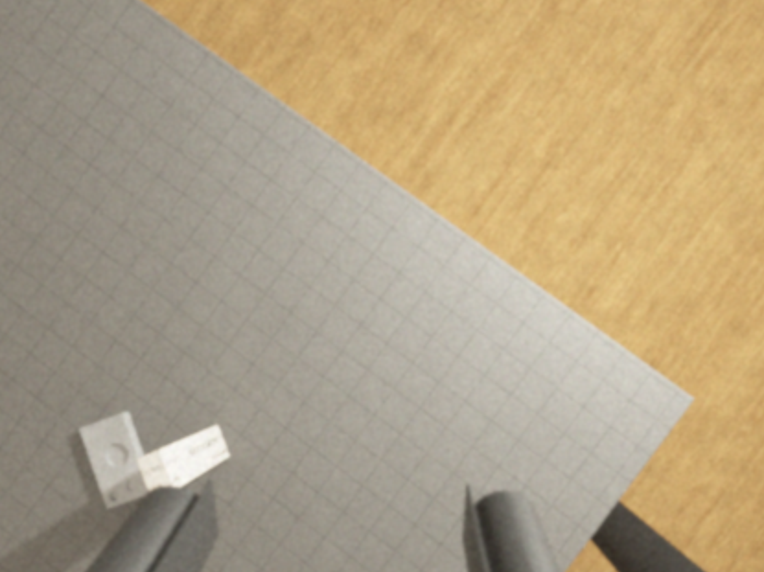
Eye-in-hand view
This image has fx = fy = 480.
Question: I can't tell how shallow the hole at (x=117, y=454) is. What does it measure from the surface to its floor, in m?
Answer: About 0.004 metres.

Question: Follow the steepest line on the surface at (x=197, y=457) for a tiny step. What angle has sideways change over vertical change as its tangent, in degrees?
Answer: About 0 degrees.

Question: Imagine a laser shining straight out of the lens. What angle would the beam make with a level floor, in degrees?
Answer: About 82 degrees.

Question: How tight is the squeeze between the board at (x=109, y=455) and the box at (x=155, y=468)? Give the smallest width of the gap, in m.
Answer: About 0.065 metres.

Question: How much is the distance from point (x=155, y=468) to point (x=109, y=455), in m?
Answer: About 0.157 metres.

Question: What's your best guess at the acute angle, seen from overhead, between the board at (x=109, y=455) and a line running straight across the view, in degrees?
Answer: About 70 degrees.

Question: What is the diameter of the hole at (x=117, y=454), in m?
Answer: About 0.026 metres.

